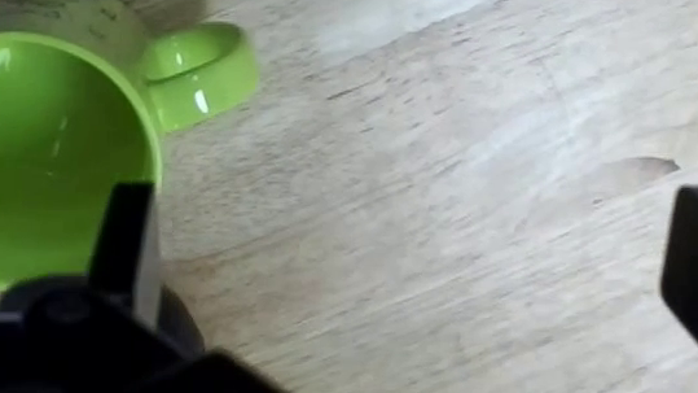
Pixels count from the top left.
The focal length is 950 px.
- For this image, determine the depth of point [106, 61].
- 0.273 metres
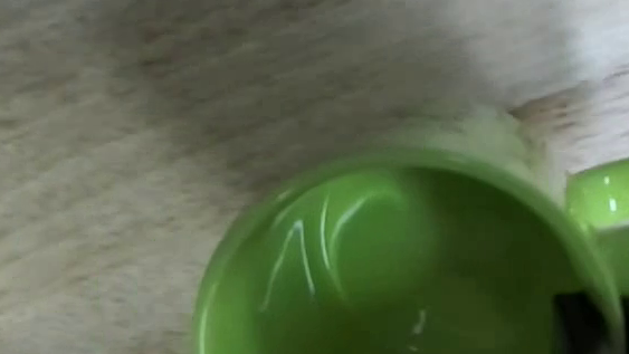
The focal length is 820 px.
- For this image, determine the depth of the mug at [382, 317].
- 0.243 metres
